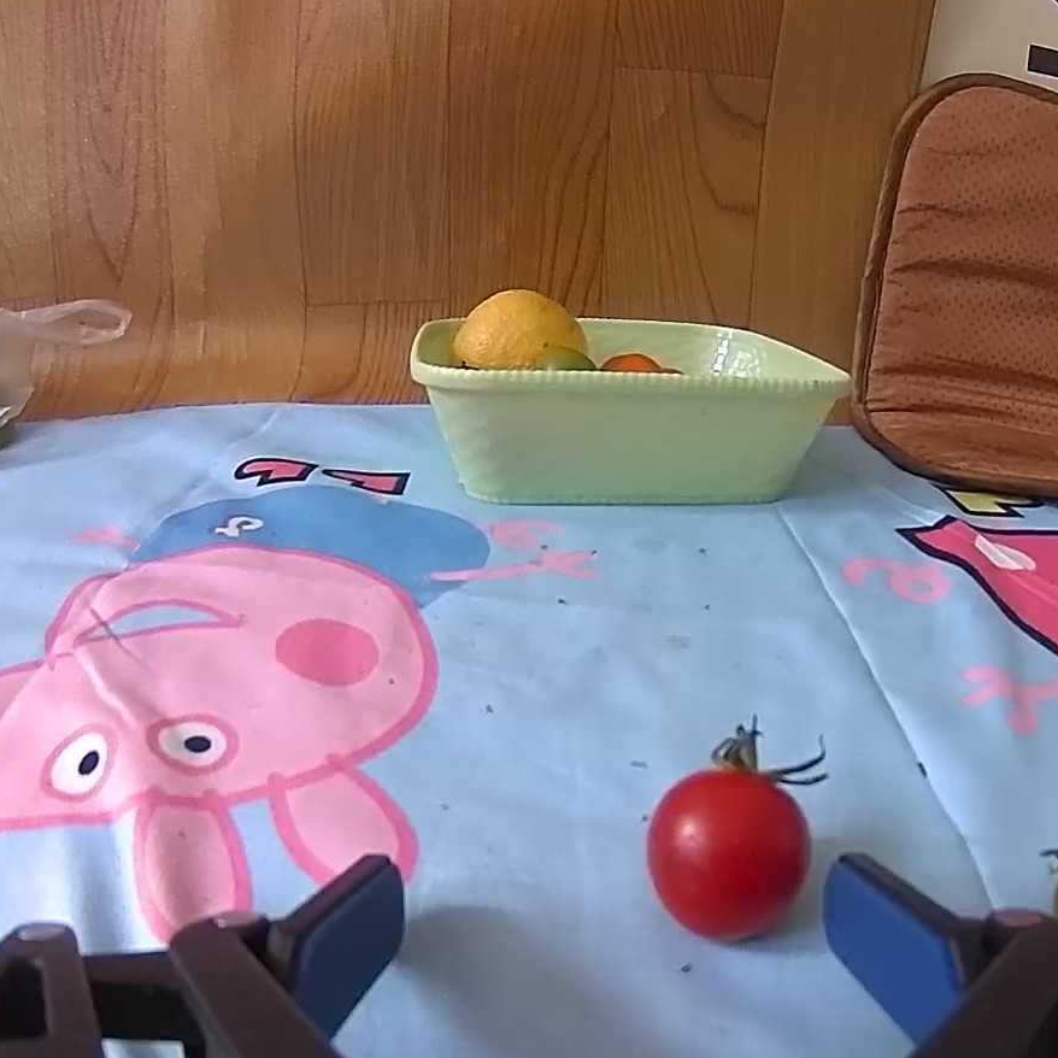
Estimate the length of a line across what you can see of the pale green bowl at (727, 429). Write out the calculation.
Physical span ≈ 14.7 cm
Edge pixels: (437, 412), (829, 409)
Span in the image = √((829 − 437)² + (412 − 409)²) = 392 px
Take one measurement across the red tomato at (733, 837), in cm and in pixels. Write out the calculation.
Physical span ≈ 3.1 cm
Edge pixels: (686, 928), (768, 772)
Span in the image = √((768 − 686)² + (928 − 772)²) = 176 px
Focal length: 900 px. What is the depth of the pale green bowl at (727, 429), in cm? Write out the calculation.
Distance = focal length × physical span / span in the image = 900 × 14.7 / 392 = 33.8 cm
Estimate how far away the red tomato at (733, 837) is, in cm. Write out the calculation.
Distance = focal length × physical span / span in the image = 900 × 3.1 / 176 = 15.9 cm
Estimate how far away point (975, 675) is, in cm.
24.1
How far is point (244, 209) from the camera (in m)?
0.441
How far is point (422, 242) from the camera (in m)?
0.466
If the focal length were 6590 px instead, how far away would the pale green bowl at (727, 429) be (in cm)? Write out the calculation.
Distance = focal length × physical span / span in the image = 6590 × 14.7 / 392 = 247.1 cm
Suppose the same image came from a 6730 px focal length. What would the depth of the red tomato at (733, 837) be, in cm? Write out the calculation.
Distance = focal length × physical span / span in the image = 6730 × 3.1 / 176 = 118.5 cm
